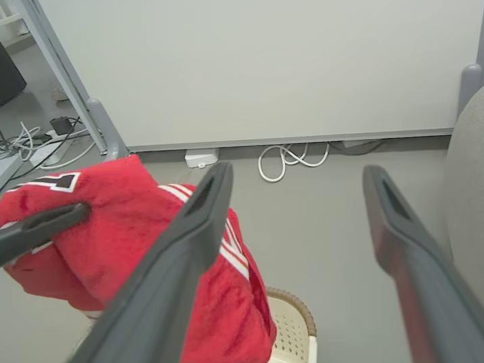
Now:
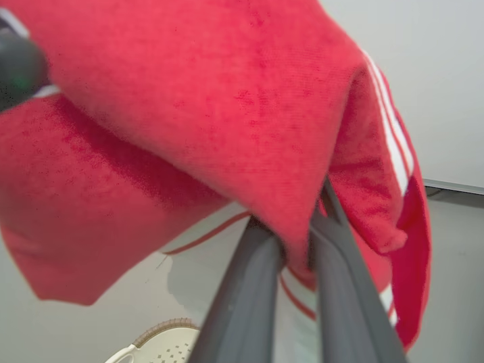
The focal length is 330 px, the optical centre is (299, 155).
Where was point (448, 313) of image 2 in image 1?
hidden
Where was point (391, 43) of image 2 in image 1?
[306, 12]
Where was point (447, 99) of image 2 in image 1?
[365, 54]
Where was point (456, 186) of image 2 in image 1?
[392, 134]
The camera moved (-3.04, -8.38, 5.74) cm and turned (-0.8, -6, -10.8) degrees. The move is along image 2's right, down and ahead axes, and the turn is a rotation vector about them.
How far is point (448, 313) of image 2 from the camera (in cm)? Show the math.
Same point in image 1: hidden, so can't triangulate
Depth ≈ 59.1 cm
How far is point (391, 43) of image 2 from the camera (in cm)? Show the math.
Same point in image 1: (306, 12)
Lens distortion: small
Corrected for the turn = (306, 12) rotated by (0.8, 6, 10.8) degrees = (368, 12)
Shift in y = 12 - 43 = -31 px
Pixels from centre = 12 - 155 = -143 px
Depth = (focal length · move down - pixels from centre · move ahead) / shift = (330 · (-8.38) - (-143) · 5.74) / (-31) = (-2765.4 - (-820.82)) / (-31) = -1944.58 / (-31) = 62.7 cm
